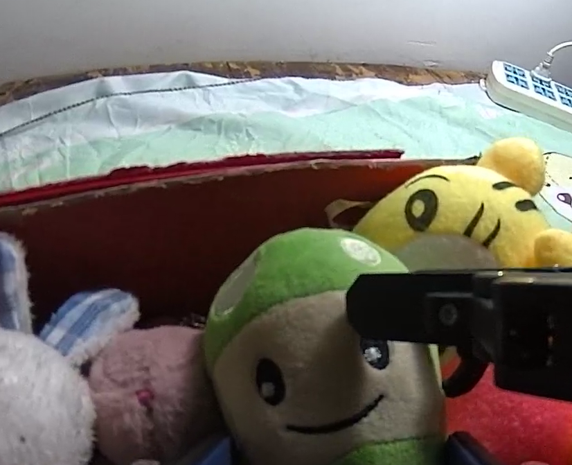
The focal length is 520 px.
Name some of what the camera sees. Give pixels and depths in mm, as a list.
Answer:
- green plush (331,382): 144 mm

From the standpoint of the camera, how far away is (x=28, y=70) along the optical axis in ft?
1.751

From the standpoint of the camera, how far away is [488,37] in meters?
0.740

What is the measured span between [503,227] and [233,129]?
0.331m

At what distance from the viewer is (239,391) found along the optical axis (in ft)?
0.522

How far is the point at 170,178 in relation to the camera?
224 millimetres

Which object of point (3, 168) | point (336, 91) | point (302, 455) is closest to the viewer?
point (302, 455)

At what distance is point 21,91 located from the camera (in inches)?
20.00

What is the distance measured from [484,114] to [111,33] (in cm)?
48.0

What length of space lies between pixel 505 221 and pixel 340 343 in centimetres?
11.3

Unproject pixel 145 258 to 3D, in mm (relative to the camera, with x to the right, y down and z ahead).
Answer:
(-68, 11, 242)

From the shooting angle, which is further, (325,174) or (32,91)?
(32,91)

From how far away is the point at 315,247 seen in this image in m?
0.175

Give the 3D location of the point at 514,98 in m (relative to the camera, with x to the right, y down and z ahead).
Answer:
(0.315, -0.201, 0.662)

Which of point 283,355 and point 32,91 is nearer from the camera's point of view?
point 283,355

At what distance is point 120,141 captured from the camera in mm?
457

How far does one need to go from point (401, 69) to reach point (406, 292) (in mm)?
653

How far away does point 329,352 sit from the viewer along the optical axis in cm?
14.8
